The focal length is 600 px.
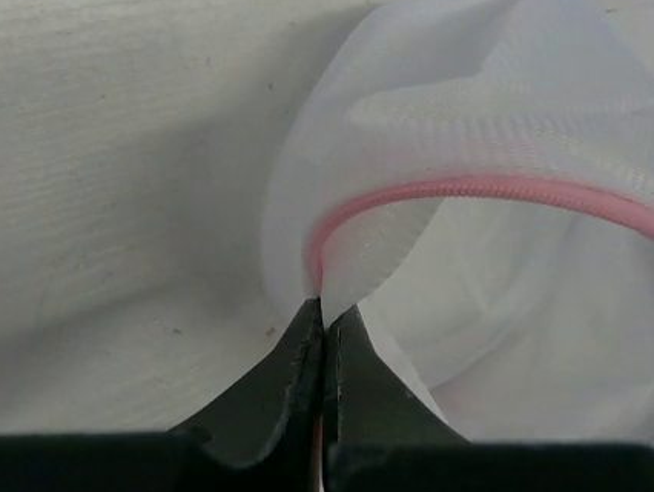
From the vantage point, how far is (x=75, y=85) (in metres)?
0.152

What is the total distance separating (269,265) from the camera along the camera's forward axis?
0.644 feet

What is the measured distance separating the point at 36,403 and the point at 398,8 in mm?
164

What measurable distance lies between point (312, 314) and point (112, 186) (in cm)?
7.0

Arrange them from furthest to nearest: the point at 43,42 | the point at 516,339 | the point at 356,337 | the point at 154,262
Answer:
the point at 516,339 → the point at 154,262 → the point at 43,42 → the point at 356,337

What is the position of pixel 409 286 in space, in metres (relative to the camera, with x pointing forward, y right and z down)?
(0.234, 0.032, 0.016)

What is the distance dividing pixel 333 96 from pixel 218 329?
3.25 inches

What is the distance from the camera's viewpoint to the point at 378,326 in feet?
0.736

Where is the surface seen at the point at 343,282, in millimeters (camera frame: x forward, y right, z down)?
(145, 4, 9)

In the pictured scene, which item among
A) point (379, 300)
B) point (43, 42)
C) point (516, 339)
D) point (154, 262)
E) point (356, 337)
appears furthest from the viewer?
point (516, 339)

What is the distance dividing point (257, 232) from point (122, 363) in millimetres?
54

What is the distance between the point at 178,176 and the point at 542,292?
0.164 meters

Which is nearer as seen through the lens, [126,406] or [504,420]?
[126,406]

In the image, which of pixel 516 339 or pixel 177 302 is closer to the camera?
pixel 177 302

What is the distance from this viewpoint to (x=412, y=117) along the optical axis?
0.153 m

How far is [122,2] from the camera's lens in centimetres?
15.3

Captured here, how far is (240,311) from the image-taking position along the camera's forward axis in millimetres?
196

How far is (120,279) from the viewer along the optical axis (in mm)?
170

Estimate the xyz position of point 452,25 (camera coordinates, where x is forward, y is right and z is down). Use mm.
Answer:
(202, 44, -77)

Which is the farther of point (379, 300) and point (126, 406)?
point (379, 300)

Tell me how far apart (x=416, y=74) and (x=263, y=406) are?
0.137 meters

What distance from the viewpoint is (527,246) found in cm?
25.3

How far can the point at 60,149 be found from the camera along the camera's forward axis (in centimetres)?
15.3
